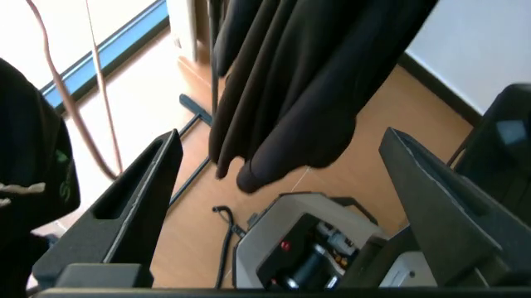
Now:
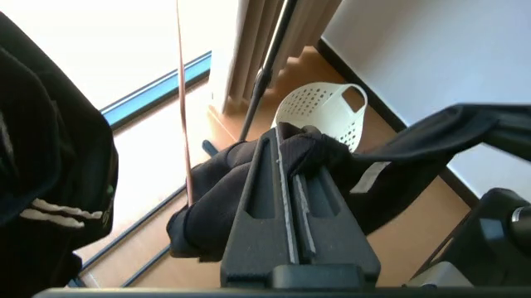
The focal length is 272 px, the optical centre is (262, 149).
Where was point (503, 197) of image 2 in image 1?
[522, 92]
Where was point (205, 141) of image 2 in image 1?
[181, 95]
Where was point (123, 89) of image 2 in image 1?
[77, 51]
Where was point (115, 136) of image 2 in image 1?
[82, 106]
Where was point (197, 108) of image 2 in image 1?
[168, 62]
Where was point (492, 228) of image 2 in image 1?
[512, 131]
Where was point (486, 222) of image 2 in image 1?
[504, 125]
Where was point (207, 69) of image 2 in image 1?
[169, 14]
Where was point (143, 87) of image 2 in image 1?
[99, 45]
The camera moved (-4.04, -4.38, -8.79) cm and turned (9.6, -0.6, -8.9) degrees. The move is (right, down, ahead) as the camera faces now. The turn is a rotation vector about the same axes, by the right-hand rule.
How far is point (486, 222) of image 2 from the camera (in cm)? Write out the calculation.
Same point in image 1: (504, 125)
Lens distortion: small
With the camera's turn undone = (504, 125) rotated by (-9.6, 0.6, 8.9) degrees = (509, 209)
Disparity in x = 509 - 486 = 23 px
Pixels from centre = 509 - 262 = 247 px
Depth = (focal length · move right - pixels from centre · move ahead) / disparity = (272 · (-4.04) - 247 · (-8.79)) / 23 = (-1098.88 - (-2171.13)) / 23 = 1072.25 / 23 = 46.6 cm
